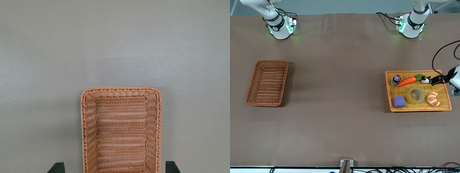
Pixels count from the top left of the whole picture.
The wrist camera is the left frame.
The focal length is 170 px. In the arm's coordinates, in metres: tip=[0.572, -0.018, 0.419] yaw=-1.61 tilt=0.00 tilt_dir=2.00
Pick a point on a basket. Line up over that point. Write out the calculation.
Basket: pixel (88, 137)
Going straight down, the gripper lands at: (122, 106)
Error right in the image ~ -0.108 m
Error up in the image ~ -0.091 m
Image right, in the arm's axes = (cos(yaw), sin(yaw)) = (cos(-1.61), sin(-1.61)) = (-0.039, -0.999)
Image up, in the arm's axes = (-sin(yaw), cos(yaw)) = (0.999, -0.039)
Move = error right * image right + error up * image up = -0.108 * (-0.039, -0.999) + (-0.091) * (0.999, -0.039) = (-0.087, 0.111) m
Goal = tip + move = (0.572, -0.018) + (-0.087, 0.111) = (0.485, 0.093) m
Distance to move = sqrt((-0.087)**2 + 0.111**2) = 0.141 m
Already lined up (within 0.02 m)? 0.141 >= 0.02, so no
